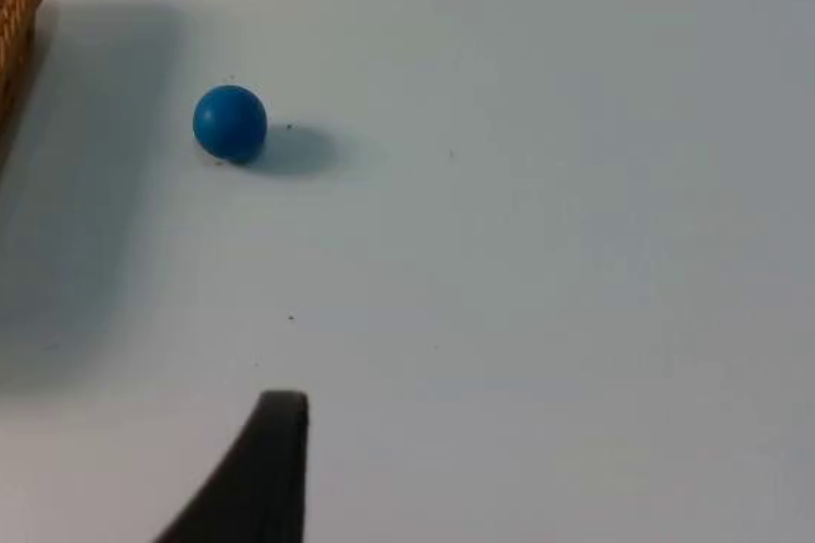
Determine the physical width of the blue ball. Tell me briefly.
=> Roughly 4.1 cm.
